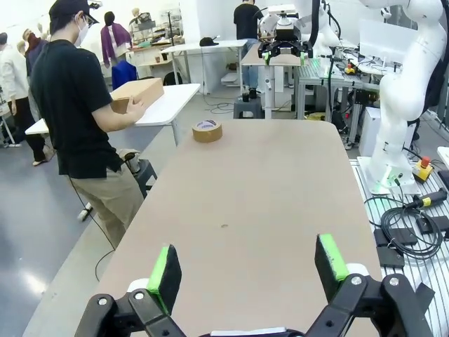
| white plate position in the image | Not in view. |
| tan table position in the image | (266, 197) |
